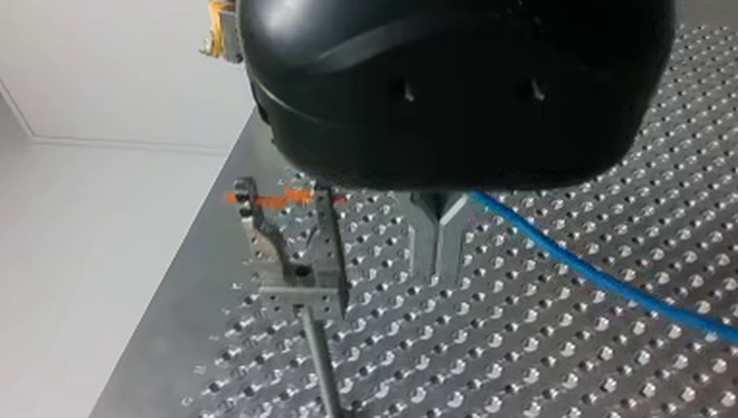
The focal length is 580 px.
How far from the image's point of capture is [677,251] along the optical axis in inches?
14.72

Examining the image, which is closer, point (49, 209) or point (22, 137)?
point (49, 209)

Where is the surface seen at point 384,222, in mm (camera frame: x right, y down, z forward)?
(11, 9, 408)

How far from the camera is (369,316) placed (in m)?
0.352

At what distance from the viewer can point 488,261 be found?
1.240 feet

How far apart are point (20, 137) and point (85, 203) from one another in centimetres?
40.6

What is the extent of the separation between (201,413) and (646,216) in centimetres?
31.0

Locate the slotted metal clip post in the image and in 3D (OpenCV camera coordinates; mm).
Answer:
(289, 266), at (-29, 21, 218)

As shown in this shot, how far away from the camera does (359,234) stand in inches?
15.86

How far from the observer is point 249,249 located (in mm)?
398

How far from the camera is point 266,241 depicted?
7.95 inches

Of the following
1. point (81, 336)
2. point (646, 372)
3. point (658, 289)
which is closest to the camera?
point (646, 372)

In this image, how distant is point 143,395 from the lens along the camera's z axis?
32.4 cm

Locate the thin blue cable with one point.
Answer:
(629, 291)

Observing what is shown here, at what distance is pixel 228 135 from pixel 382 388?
1.290m

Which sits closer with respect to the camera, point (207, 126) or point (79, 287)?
point (79, 287)

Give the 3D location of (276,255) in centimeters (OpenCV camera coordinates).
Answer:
(-3.3, 1.6, 20.7)

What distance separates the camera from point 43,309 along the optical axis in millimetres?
1268

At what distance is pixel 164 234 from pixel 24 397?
43.7 cm
